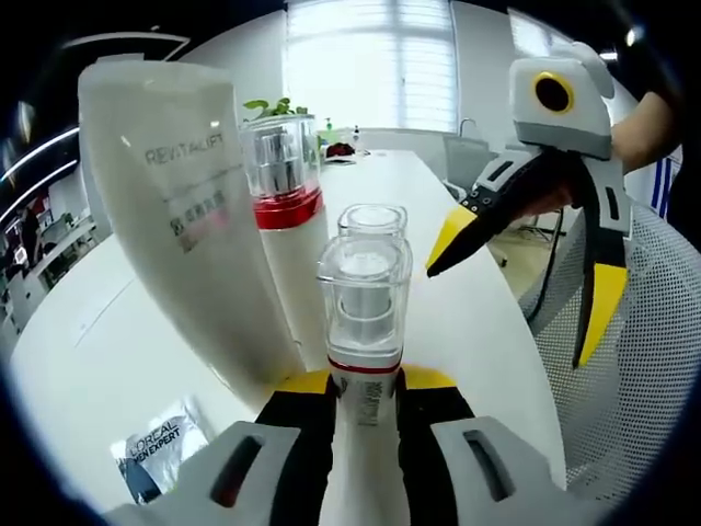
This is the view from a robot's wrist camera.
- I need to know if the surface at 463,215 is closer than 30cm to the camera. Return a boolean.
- True
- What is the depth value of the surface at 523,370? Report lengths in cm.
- Approximately 14.2cm.
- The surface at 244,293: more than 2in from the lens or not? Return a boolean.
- True
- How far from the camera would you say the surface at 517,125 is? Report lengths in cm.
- Approximately 11.5cm.
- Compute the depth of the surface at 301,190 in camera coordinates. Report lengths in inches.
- Approximately 4.0in.
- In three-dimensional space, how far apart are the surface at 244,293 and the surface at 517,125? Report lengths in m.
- Approximately 0.195m.
